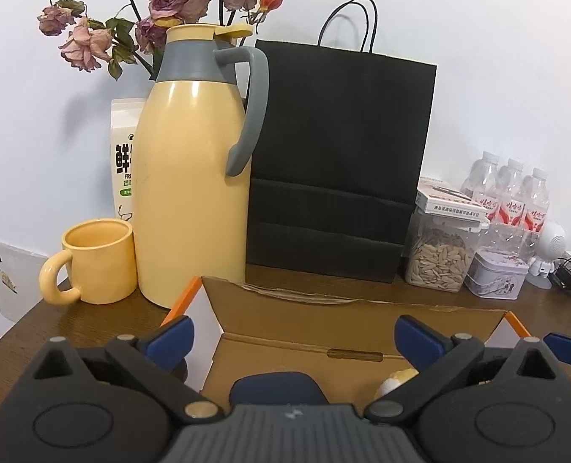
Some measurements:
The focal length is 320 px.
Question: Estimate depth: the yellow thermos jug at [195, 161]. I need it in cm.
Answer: The distance between the lens and the yellow thermos jug at [195, 161] is 28.7 cm.

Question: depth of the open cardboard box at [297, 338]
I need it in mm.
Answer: In this image, the depth of the open cardboard box at [297, 338] is roughly 301 mm.

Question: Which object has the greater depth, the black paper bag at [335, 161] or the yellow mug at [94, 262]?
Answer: Looking at the black paper bag at [335, 161] and the yellow mug at [94, 262], the one further back is the black paper bag.

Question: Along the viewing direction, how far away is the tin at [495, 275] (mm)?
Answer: The tin at [495, 275] sits 417 mm from the camera.

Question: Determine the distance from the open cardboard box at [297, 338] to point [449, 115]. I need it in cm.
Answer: The segment joining the open cardboard box at [297, 338] and point [449, 115] has a length of 44.7 cm.

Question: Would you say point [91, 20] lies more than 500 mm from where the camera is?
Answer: No.

